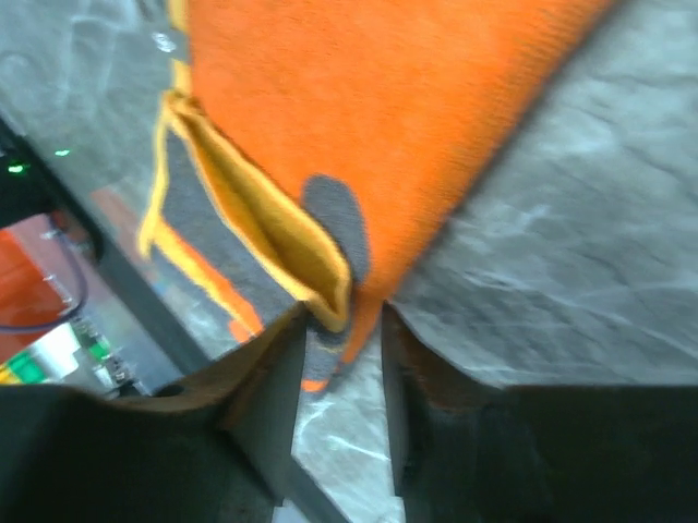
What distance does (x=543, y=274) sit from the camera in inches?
4.56

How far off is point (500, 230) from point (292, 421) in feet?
0.263

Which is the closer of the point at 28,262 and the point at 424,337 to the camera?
the point at 424,337

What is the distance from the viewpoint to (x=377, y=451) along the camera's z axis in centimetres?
25.1

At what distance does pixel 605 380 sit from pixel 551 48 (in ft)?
0.300

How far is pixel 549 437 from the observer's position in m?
0.031

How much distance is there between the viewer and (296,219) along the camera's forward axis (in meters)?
0.150

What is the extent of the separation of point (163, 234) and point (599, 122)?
201 millimetres

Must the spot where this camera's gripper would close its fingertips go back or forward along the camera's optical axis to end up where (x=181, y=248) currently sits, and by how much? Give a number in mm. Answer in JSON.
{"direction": "forward", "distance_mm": 67}

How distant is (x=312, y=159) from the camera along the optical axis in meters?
0.136

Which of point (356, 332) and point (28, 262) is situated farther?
point (28, 262)

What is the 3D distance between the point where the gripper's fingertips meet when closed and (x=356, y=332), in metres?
0.015

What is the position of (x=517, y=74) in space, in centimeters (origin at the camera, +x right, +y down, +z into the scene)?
(3.2, -3.7, 8.5)

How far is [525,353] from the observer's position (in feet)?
0.444

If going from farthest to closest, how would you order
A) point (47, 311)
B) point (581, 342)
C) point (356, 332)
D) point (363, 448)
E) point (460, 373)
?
1. point (47, 311)
2. point (363, 448)
3. point (356, 332)
4. point (581, 342)
5. point (460, 373)

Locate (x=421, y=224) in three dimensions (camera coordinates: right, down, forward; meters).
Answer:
(0.018, -0.009, 0.118)

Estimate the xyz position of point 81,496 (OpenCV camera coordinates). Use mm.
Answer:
(-24, 21, 37)

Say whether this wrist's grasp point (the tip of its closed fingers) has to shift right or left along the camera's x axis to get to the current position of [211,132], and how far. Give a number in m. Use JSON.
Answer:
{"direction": "left", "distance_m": 0.050}

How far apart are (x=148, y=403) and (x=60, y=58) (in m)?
0.281

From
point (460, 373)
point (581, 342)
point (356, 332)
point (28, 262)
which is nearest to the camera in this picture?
point (460, 373)

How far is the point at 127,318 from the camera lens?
51.5cm

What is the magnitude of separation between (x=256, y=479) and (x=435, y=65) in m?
0.092

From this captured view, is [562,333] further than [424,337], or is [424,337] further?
[424,337]

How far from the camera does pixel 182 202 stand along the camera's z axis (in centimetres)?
19.7

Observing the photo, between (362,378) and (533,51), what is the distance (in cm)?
17.0

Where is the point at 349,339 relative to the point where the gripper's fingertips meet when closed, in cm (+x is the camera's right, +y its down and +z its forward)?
(0.2, 1.1, 1.0)

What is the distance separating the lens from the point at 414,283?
0.152 metres
